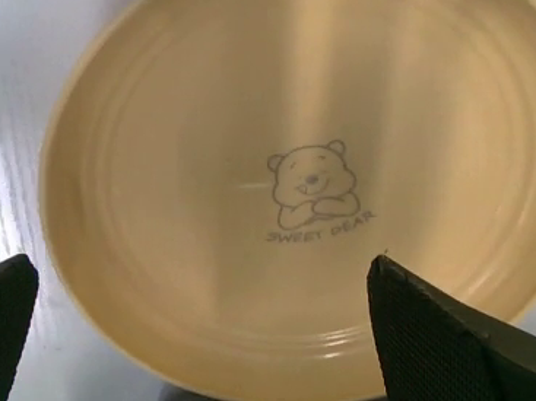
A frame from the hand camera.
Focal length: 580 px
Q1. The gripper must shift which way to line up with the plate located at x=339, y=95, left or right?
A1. right

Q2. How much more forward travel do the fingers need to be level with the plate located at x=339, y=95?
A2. approximately 8 cm

